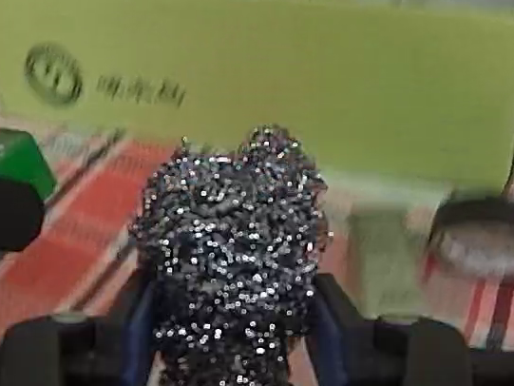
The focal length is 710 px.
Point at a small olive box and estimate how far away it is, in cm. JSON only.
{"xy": [384, 261], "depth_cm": 25.0}
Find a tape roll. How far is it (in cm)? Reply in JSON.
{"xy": [484, 238], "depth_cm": 25.8}
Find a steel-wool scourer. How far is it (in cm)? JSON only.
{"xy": [227, 261], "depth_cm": 13.8}
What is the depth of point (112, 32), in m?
0.329
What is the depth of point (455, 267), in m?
0.269
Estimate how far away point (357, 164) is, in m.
0.321
